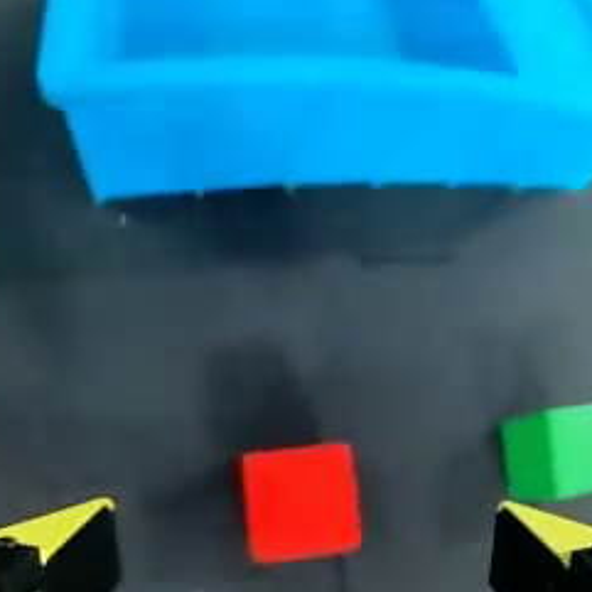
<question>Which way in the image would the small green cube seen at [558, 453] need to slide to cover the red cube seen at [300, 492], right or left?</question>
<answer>left</answer>
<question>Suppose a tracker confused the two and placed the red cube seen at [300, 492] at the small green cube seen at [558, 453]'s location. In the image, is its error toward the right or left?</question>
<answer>right</answer>
